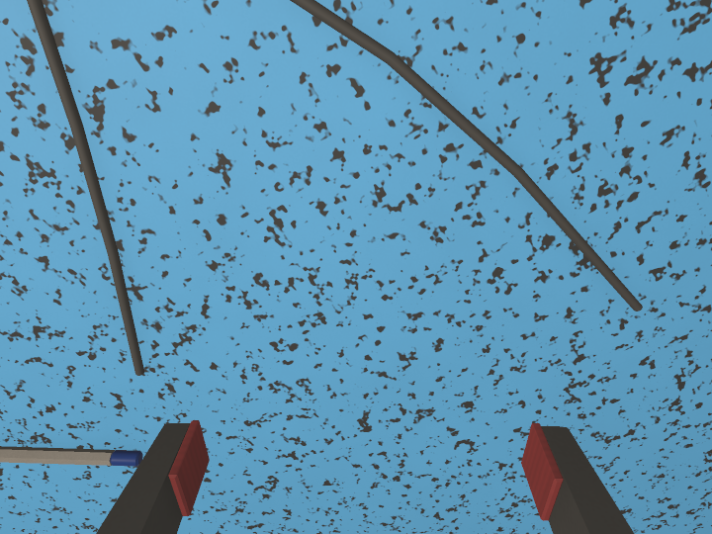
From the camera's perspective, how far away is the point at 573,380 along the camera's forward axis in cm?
21.2

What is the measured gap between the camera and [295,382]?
0.685ft

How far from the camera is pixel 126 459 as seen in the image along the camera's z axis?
22.3 centimetres

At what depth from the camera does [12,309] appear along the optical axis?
18.5 centimetres

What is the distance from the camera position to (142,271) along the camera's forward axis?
0.18 metres

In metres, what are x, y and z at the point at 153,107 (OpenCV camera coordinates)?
(-0.067, -0.053, 0.147)

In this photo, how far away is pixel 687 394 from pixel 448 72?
0.20 meters

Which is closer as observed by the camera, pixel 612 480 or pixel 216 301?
pixel 216 301

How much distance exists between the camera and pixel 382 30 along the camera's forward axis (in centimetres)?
13.7

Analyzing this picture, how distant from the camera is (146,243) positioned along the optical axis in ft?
0.56

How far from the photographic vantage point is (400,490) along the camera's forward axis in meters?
0.25

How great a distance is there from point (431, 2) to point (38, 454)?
265 millimetres

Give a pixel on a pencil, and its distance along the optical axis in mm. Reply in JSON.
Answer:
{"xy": [70, 456], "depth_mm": 222}

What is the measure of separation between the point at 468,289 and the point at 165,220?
12.3cm

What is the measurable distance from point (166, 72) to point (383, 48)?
69 millimetres

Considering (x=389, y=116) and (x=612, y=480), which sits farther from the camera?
(x=612, y=480)

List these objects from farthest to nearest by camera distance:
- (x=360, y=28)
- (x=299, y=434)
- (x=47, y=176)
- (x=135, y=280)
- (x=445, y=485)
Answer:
(x=445, y=485)
(x=299, y=434)
(x=135, y=280)
(x=47, y=176)
(x=360, y=28)

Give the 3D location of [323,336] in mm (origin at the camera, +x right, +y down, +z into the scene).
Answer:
(-14, 31, 196)
